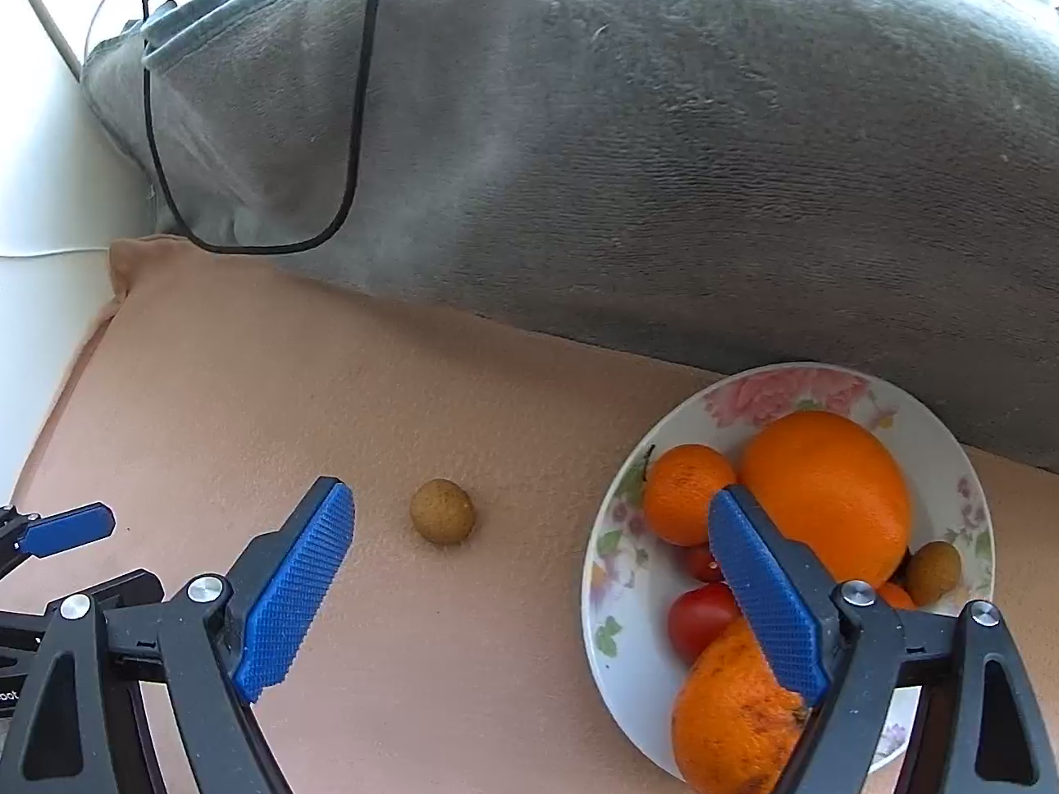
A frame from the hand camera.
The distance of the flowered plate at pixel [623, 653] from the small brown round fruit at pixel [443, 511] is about 0.092 m.
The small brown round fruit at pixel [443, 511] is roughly 0.030 m across.
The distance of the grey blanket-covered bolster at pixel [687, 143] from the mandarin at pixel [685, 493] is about 0.108 m.
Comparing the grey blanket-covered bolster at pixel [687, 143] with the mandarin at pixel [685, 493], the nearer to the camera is the grey blanket-covered bolster.
